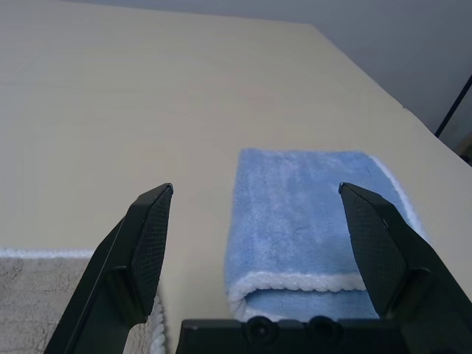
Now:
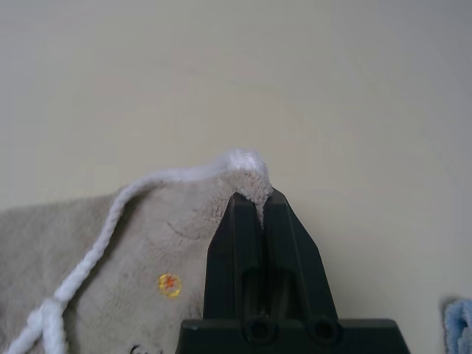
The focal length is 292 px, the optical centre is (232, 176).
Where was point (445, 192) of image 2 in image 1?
[236, 118]
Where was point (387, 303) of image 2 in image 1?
[191, 175]
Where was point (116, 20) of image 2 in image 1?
out of view
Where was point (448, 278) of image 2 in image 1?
[236, 158]
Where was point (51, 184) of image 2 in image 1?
out of view
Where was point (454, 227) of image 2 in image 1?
[242, 134]
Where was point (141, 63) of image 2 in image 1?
out of view
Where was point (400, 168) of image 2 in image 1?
[204, 109]
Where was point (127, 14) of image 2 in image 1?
out of view
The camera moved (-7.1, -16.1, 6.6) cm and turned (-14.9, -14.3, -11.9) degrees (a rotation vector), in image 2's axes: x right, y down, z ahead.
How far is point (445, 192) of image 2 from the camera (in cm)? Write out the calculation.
Match in image 1: (236, 118)
Lens distortion: small
Corrected for the turn = (236, 118) rotated by (14.9, 14.3, 11.9) degrees = (337, 39)
Shift in y = 39 - 192 = -153 px
Pixels from centre = 39 - 176 = -137 px
Depth = (focal length · move down - pixels from centre · move ahead) / shift = (292 · (-16.1) - (-137) · 6.6) / (-153) = (-4701.2 - (-904.2)) / (-153) = -3797 / (-153) = 24.8 cm
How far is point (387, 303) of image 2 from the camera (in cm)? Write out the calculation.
Match in image 1: (191, 175)
Lens distortion: small
Corrected for the turn = (191, 175) rotated by (14.9, 14.3, 11.9) degrees = (273, 96)
Shift in y = 96 - 303 = -207 px
Pixels from centre = 96 - 176 = -80 px
Depth = (focal length · move down - pixels from centre · move ahead) / shift = (292 · (-16.1) - (-80) · 6.6) / (-207) = (-4701.2 - (-528)) / (-207) = -4173.2 / (-207) = 20.2 cm
